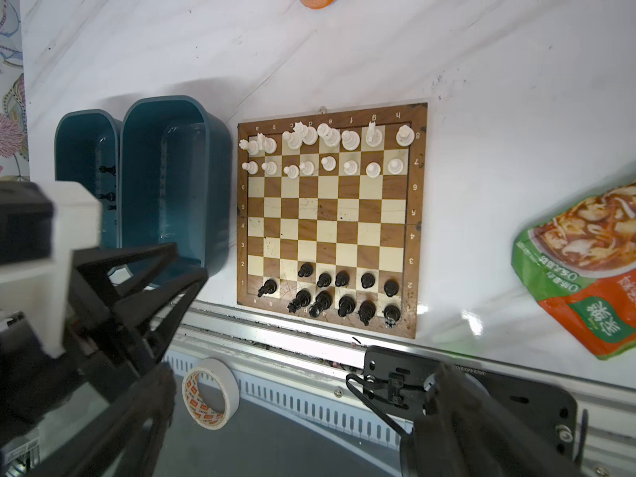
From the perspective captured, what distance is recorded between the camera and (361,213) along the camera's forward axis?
0.312 meters

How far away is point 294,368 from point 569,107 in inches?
16.12

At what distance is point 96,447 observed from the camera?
61 millimetres

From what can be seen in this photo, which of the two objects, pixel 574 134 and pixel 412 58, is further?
pixel 412 58

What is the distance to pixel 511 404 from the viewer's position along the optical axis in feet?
0.957

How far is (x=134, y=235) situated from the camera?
0.398 meters

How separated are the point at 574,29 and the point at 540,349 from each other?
28.3 centimetres

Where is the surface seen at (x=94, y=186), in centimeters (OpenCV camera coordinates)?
(-42.5, -9.3, 47.6)

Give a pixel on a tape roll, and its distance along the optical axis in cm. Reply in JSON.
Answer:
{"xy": [211, 391], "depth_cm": 43.5}

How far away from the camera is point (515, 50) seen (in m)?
0.263

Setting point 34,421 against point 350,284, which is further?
point 350,284

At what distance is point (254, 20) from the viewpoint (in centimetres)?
34.8

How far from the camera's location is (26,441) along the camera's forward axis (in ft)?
2.055

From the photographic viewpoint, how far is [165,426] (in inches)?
3.57

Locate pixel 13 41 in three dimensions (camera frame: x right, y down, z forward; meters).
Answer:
(-0.708, -0.429, 0.555)

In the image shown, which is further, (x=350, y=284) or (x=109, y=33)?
(x=109, y=33)

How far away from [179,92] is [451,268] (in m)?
0.452

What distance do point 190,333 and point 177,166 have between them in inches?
10.27
